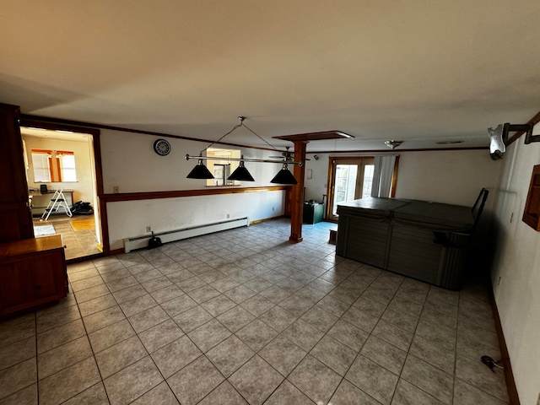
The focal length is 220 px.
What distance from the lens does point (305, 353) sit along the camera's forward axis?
80.7 inches

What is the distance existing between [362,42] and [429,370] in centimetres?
256

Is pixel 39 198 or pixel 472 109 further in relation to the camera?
pixel 39 198

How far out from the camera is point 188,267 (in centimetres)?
370

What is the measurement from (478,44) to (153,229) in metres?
5.09

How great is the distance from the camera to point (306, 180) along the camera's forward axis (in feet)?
25.1

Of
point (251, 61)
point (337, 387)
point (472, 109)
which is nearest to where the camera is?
point (251, 61)

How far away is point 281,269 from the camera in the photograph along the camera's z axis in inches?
146

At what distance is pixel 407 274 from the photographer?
3611 mm

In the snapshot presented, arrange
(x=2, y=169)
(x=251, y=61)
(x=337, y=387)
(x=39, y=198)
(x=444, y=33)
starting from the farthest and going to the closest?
(x=39, y=198) → (x=2, y=169) → (x=337, y=387) → (x=251, y=61) → (x=444, y=33)

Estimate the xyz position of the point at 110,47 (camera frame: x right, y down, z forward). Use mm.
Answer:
(-911, -886, 1276)

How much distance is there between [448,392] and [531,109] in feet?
8.54

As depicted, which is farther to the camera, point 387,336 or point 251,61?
point 387,336

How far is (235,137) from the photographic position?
16.0 feet

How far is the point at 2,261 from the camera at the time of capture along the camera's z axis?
2.29 m

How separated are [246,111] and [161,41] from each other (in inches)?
57.2

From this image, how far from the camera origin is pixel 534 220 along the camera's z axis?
1.71 meters

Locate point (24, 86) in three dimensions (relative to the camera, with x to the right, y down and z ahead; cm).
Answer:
(-213, -101, 194)

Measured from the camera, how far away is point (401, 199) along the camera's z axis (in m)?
5.29

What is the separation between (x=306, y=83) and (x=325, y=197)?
578 cm

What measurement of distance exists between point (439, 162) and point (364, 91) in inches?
179

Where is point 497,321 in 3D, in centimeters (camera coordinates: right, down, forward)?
(253, 132, 248)

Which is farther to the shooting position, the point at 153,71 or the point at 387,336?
the point at 387,336
